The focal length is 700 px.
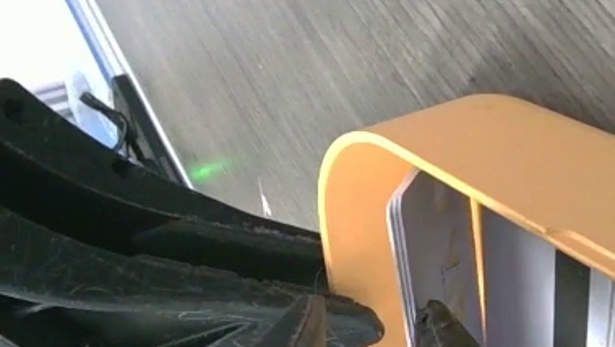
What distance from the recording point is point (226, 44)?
1.101 feet

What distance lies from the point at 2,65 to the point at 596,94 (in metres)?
0.737

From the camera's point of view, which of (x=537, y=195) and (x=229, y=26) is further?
(x=229, y=26)

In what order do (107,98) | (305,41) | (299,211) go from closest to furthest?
1. (305,41)
2. (299,211)
3. (107,98)

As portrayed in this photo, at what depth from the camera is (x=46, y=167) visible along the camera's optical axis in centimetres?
19.7

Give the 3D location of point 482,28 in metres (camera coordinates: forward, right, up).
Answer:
(0.170, 0.043, 0.035)

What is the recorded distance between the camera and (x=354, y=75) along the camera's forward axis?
0.235 metres

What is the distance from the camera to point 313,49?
0.256 meters

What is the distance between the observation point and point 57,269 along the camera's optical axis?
18.0 centimetres

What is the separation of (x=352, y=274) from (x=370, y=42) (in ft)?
0.244

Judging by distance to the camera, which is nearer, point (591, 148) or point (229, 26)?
point (591, 148)

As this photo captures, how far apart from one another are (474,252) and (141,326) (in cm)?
9.4

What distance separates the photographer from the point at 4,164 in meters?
0.199

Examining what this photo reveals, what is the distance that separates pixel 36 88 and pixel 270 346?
2.501 ft

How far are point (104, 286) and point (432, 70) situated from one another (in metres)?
0.104

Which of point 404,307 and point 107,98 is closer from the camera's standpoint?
point 404,307

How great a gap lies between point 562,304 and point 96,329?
0.126 m

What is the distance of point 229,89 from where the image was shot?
354 millimetres

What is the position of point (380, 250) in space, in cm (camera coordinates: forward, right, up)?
(18.9, 2.0, -2.1)

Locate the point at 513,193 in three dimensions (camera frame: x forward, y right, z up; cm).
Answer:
(11.4, 3.4, -0.3)

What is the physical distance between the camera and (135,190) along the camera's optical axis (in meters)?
0.205

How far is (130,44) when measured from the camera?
0.512 metres

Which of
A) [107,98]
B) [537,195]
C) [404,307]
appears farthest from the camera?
[107,98]
